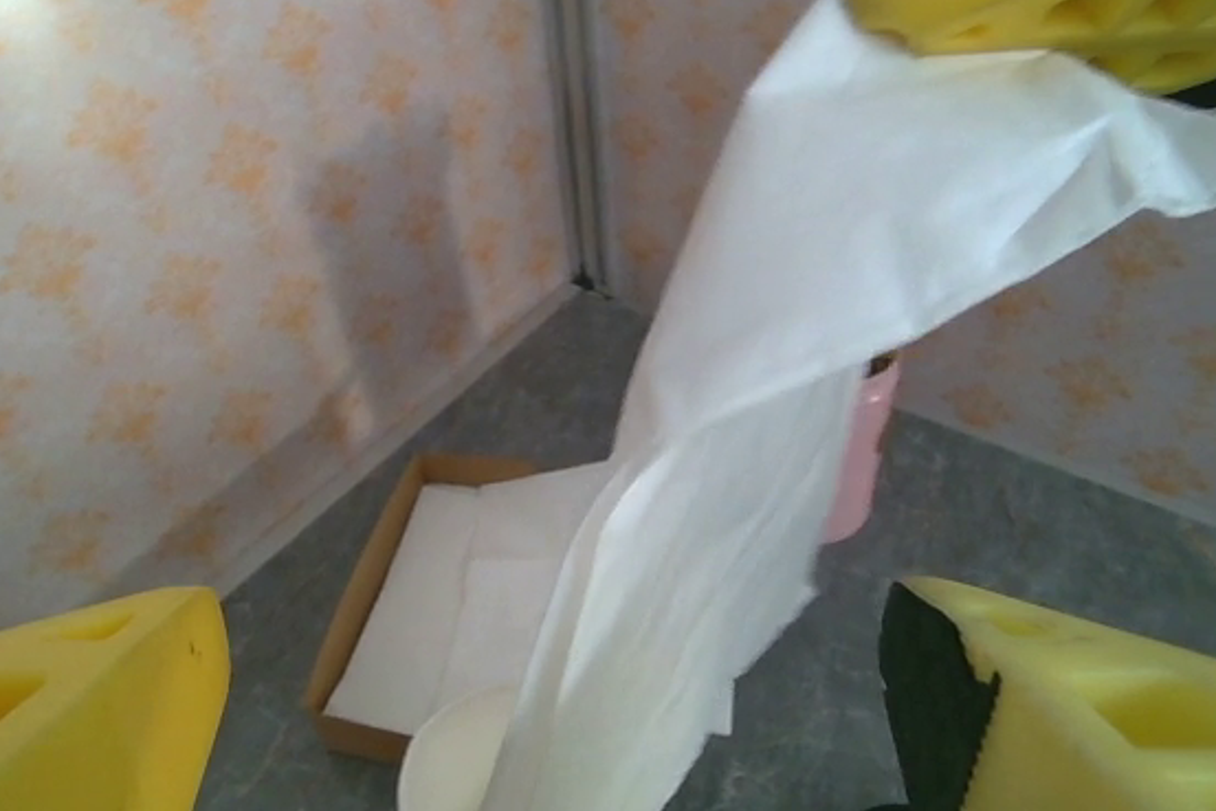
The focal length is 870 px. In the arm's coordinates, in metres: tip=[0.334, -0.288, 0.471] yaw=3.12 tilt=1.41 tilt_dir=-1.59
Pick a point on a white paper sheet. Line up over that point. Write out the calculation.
White paper sheet: pixel (889, 185)
Going straight down, the gripper lands: below the image
Error right in the image ≈ 0.047 m
Error up in the image ≈ 0.044 m
Image right, in the arm's axes = (cos(yaw), sin(yaw)) = (cos(3.12), sin(3.12)) = (-1.000, 0.022)
Image up, in the arm's axes = (-sin(yaw), cos(yaw)) = (-0.022, -1.000)
Move = error right × image right + error up × image up = 0.047 × (-1.000, 0.022) + 0.044 × (-0.022, -1.000) = (-0.048, -0.043) m
Target = tip + move = (0.334, -0.288) + (-0.048, -0.043) = (0.286, -0.331) m
Length of the move = √((-0.048)² + (-0.043)²) = 0.064 m
Lined up before the move (within 0.02 m)? 0.064 ≥ 0.02, so no
